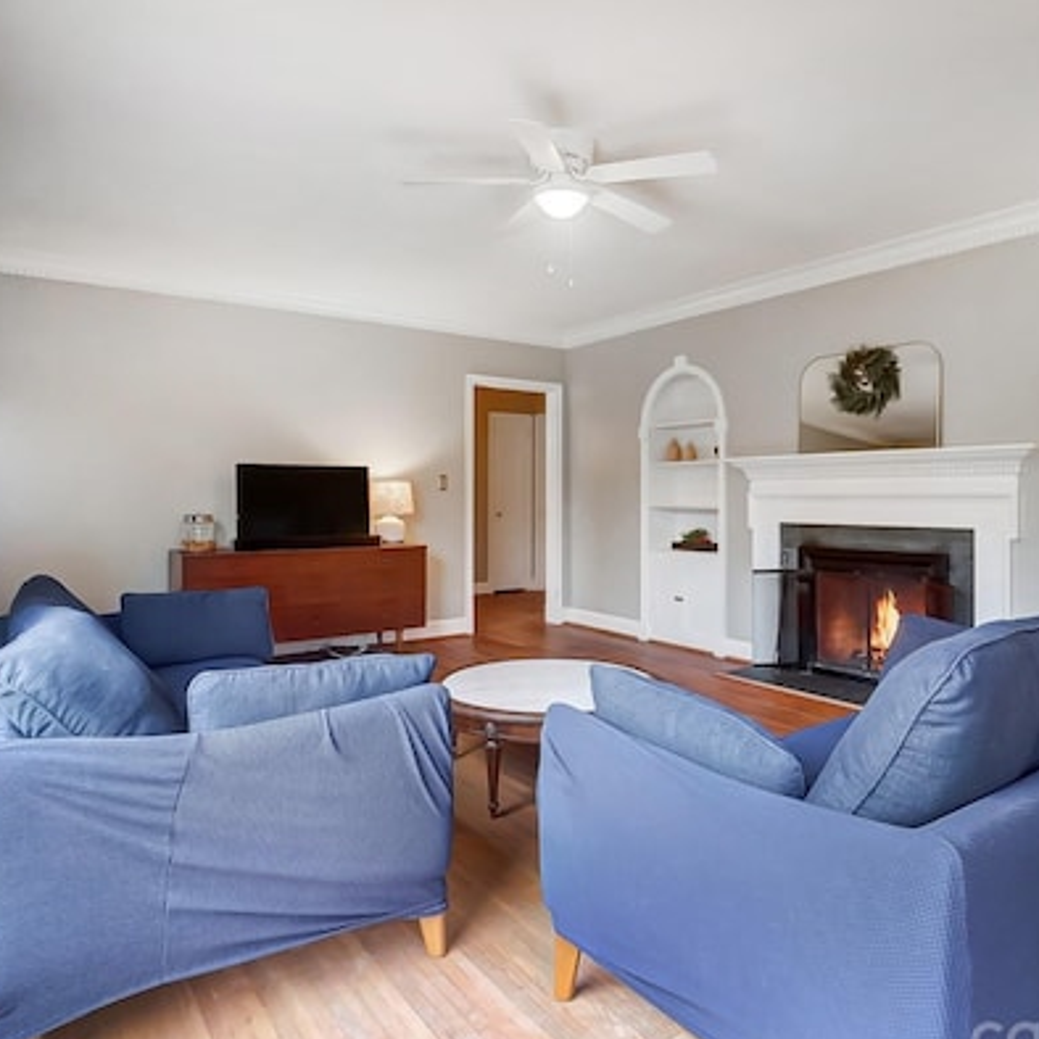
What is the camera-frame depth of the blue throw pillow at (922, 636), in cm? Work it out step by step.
Opposite edges: (879, 675), (967, 626)
Actual size parallel to the image plane ≈ 35.0 cm
Size in the image = √((967 − 879)² + (675 − 626)²) = 101 px
Focal length ≈ 820 px
Depth = focal length × actual size ÷ size in the image = 820 × 35.0 ÷ 101 = 284.2 cm
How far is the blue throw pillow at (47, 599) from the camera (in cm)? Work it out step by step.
Opposite edges: (9, 637), (92, 612)
Actual size parallel to the image plane ≈ 32.7 cm
Size in the image = √((92 − 9)² + (637 − 612)²) = 87 px
Depth = focal length × actual size ÷ size in the image = 820 × 32.7 ÷ 87 = 308.2 cm
